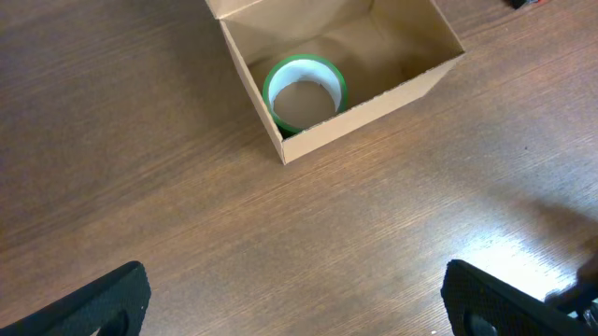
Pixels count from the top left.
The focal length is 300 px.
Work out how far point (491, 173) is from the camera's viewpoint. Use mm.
Point (491, 173) sits about 361 mm away.
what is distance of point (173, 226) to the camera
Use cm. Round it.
Around 35 cm.
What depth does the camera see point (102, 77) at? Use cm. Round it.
Somewhere near 37 cm.
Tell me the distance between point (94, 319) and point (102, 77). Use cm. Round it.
About 39 cm, straight-line.
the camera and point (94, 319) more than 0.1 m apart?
no
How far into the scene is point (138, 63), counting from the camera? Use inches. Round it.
About 15 in from the camera.
